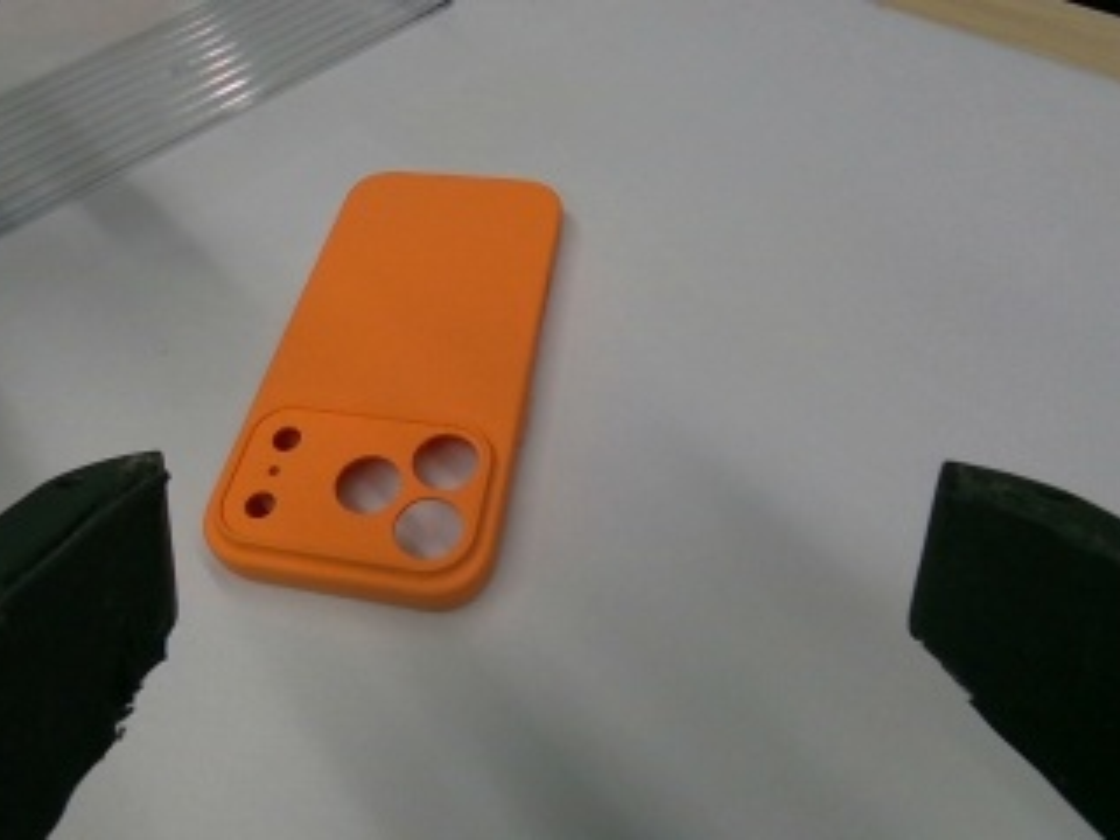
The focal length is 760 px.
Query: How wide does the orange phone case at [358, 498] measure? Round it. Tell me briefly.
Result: Approximately 7 cm.
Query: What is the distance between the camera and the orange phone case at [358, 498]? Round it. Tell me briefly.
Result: Somewhere near 19 cm.
